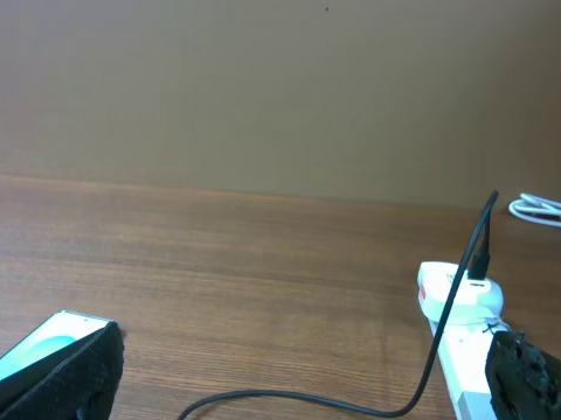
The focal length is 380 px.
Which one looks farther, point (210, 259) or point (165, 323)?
point (210, 259)

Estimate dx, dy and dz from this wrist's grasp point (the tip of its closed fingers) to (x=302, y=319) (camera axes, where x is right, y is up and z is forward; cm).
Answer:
(1.6, -7.3, 27.9)

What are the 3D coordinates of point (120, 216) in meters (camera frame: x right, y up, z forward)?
(-0.230, -0.009, 0.564)

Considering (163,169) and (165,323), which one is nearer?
(165,323)

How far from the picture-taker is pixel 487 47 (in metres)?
0.51

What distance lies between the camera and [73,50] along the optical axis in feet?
1.92

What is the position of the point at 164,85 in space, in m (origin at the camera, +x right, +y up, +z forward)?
(-0.177, 0.191, 0.591)

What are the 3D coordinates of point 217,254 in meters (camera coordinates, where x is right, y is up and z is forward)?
(-0.077, -0.056, 0.477)

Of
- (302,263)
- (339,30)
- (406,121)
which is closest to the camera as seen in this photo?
(302,263)

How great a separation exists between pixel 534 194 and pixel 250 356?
0.54 meters

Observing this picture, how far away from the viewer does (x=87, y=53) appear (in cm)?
58.4

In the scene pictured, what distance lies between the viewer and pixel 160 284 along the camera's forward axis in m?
0.42

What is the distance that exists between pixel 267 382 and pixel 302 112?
40.1 cm

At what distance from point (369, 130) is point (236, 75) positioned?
0.715 ft

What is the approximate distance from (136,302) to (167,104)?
0.34 m

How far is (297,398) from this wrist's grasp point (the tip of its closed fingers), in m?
0.23

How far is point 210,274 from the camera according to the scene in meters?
0.44

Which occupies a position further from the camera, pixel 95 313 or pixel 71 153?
pixel 71 153

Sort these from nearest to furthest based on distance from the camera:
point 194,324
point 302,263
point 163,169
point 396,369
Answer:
1. point 396,369
2. point 194,324
3. point 302,263
4. point 163,169

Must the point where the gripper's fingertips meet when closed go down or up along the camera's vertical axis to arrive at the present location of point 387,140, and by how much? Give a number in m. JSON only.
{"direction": "up", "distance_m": 0.144}

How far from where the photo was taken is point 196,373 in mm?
314

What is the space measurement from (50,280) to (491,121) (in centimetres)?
61.7

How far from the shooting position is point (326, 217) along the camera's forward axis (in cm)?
57.4

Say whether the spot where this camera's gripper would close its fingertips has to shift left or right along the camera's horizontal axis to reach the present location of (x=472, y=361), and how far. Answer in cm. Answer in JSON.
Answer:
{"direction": "right", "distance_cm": 14.9}

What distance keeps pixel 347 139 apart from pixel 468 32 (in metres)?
0.22

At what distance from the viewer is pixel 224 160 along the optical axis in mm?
634

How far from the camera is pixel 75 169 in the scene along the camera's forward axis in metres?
0.68
